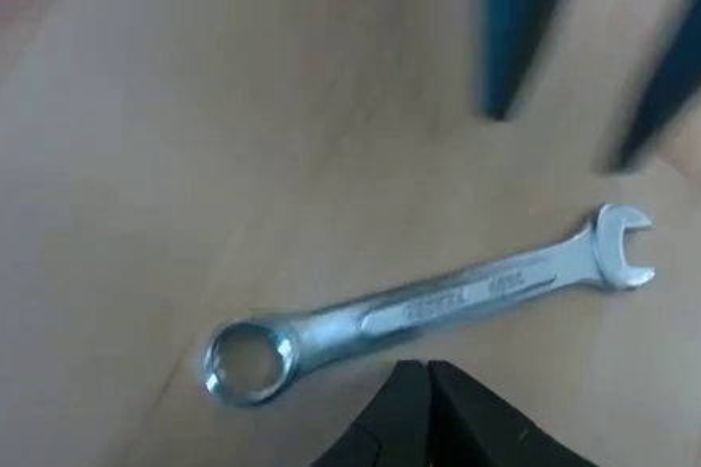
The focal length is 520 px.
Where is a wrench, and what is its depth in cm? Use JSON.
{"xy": [332, 333], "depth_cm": 10.2}
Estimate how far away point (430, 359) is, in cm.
11.2
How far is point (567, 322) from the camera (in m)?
0.118
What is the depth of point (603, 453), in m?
0.121
